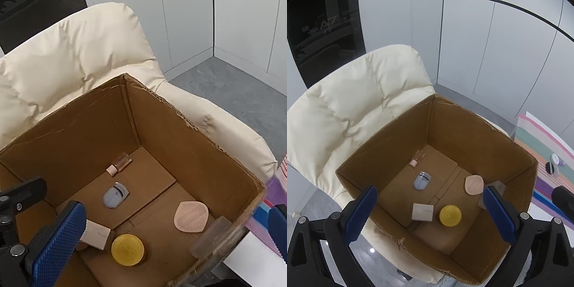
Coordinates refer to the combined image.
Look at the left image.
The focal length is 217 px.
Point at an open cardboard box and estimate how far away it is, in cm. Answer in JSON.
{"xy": [61, 138], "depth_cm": 34.7}
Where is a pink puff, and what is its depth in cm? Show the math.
Pixel: (191, 216)
Endpoints: (174, 213), (207, 220)
Size in the image = √((207 − 174)² + (220 − 213)²) = 34 px
Actual size ≈ 6.7 cm
Depth = focal length × actual size / size in the image = 217 × 6.7 / 34 = 42.8 cm
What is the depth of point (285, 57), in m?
1.014
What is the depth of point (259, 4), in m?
0.901
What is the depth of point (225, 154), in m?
0.259
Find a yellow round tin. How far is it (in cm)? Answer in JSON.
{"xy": [128, 249], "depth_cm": 33.7}
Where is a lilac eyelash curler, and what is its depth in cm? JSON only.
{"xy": [115, 196], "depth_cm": 44.2}
